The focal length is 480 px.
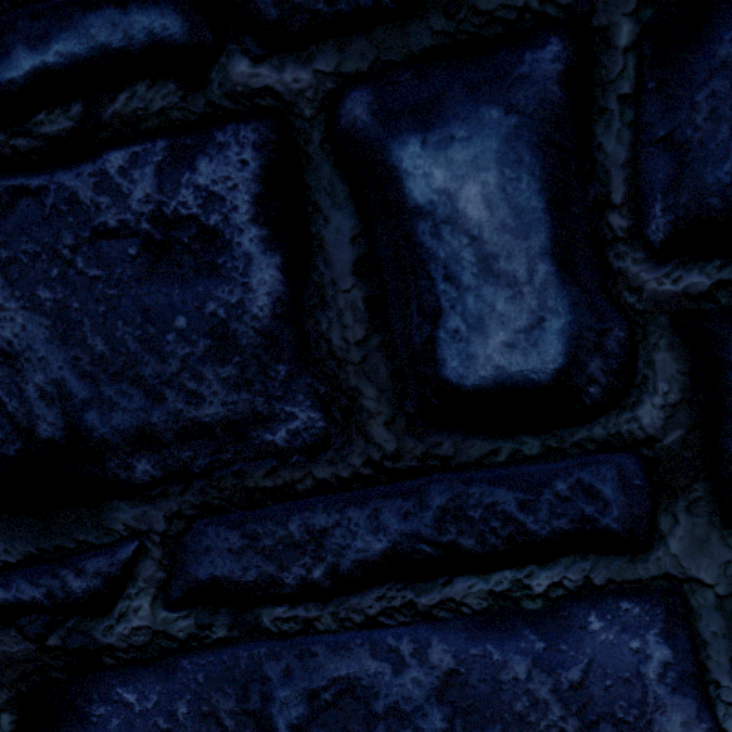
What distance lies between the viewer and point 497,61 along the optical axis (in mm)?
690

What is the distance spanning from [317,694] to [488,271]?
0.74 m

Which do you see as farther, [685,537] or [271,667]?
[271,667]

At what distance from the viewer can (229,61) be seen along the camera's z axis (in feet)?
2.37

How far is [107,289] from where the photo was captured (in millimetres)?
765

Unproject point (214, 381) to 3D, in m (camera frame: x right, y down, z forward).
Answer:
(-0.24, 0.02, 0.76)

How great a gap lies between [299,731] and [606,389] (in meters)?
0.75

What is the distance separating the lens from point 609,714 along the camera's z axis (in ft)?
2.47

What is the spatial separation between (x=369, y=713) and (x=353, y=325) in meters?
0.64

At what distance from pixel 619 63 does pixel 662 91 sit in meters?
0.08

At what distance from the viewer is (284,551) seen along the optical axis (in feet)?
2.54

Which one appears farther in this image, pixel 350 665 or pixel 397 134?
pixel 350 665

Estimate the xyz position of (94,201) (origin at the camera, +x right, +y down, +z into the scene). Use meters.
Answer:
(-0.42, -0.26, 0.76)

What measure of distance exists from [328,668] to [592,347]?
67cm

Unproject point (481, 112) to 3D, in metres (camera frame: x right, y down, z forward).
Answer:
(0.17, -0.38, 0.70)

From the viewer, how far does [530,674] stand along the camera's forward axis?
2.49 ft

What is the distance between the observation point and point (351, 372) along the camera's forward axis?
744 mm

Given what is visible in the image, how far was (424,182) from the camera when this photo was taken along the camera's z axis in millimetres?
712

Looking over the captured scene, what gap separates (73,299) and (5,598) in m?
0.52

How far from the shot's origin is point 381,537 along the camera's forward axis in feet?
2.50

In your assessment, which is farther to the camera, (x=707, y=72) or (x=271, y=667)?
(x=271, y=667)
